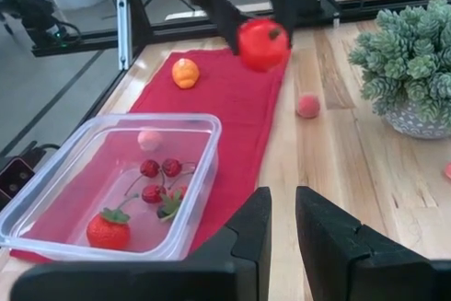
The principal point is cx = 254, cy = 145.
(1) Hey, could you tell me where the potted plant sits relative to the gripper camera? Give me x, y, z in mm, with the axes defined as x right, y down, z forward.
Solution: (162, -76, 263)
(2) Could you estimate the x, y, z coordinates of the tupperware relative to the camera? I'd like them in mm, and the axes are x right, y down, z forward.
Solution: (-187, 36, 336)
